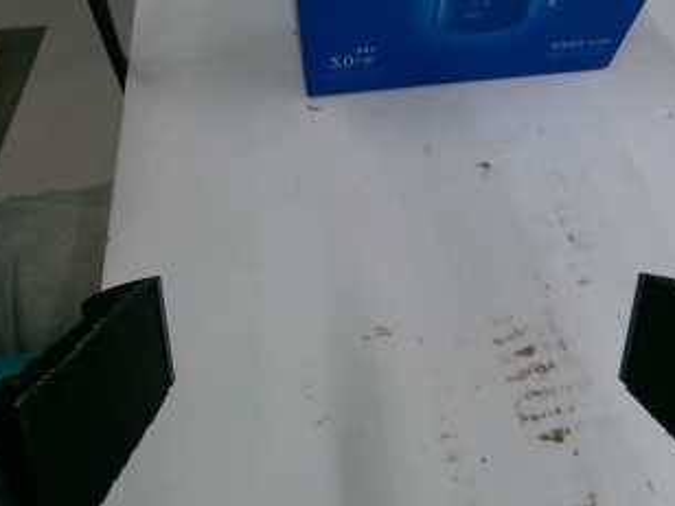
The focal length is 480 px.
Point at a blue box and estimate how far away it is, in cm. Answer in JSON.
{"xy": [380, 44], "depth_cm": 33.6}
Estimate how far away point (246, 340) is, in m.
0.27
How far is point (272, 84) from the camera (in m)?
0.38
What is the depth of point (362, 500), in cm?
22.9
